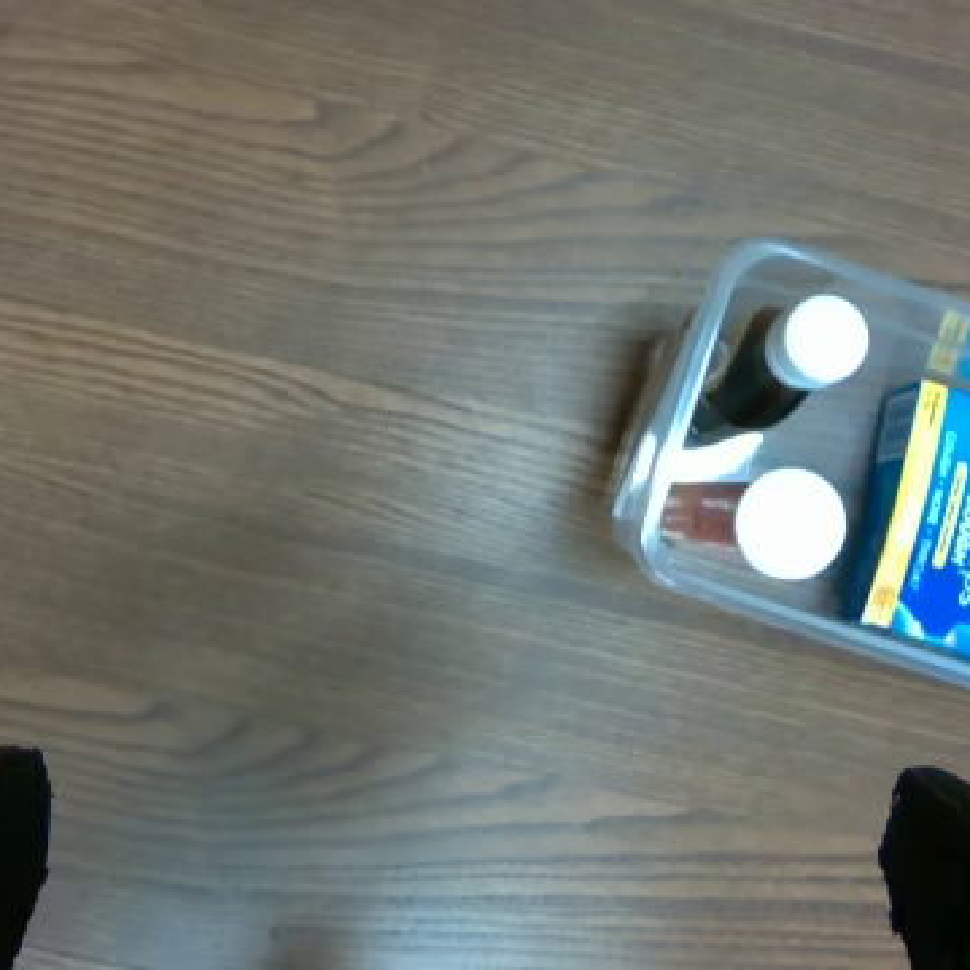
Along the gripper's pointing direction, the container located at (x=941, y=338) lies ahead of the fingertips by 0.273 m.
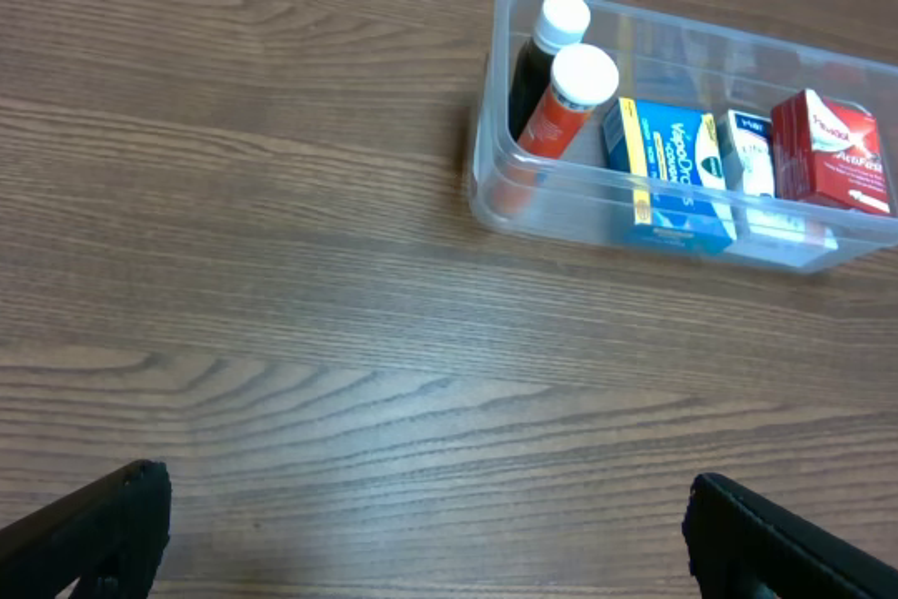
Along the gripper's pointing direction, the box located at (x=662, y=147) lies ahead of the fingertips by 0.336 m.
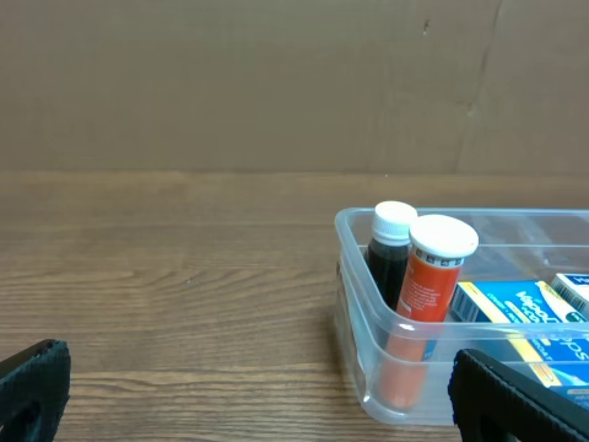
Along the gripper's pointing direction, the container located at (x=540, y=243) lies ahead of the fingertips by 0.225 m.
